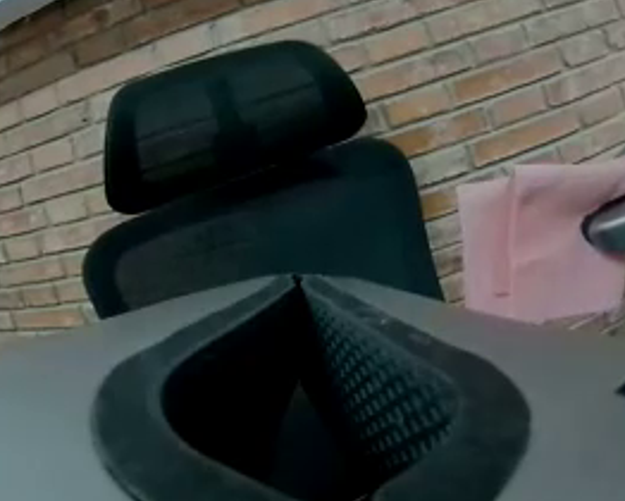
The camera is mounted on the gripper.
the spot at pixel (x=206, y=34) vs the spot at pixel (x=509, y=161), which is further away
(a) the spot at pixel (x=509, y=161)
(b) the spot at pixel (x=206, y=34)
=> (a)
the depth at the spot at pixel (x=554, y=8)?
(a) 52.1 centimeters
(b) 14.3 centimeters
(c) 27.3 centimeters
(d) 99.5 centimeters
=> (a)
Depth comparison between the spot at pixel (x=471, y=110) and the spot at pixel (x=65, y=268): which is farther?
(a) the spot at pixel (x=471, y=110)
(b) the spot at pixel (x=65, y=268)
=> (b)
In this picture, how far from the camera is the spot at pixel (x=373, y=182)?
(a) 37.4 centimeters
(b) 60.5 centimeters
(c) 98.0 centimeters
=> (b)
What's the as-the-crow-flies distance from the spot at pixel (x=509, y=161) to the spot at pixel (x=554, y=8)?
(a) 65.3 centimeters
(b) 32.3 centimeters
=> (b)
Is the spot at pixel (x=184, y=328) more distant from the camera than 20 centimeters?
(a) Yes
(b) No
=> (b)
